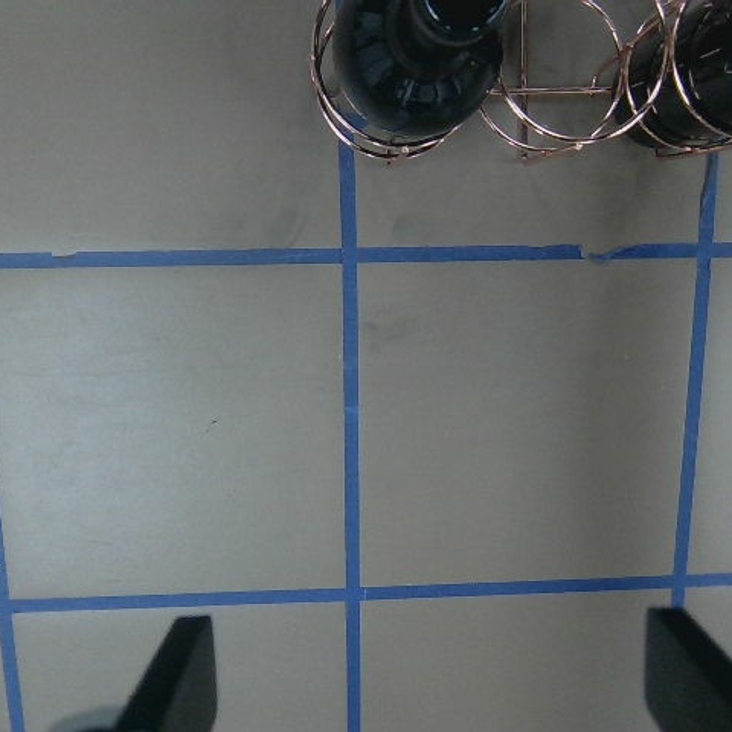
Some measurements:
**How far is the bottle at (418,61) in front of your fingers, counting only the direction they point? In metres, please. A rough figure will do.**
0.12

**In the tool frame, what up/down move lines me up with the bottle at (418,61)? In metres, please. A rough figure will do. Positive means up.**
0.16

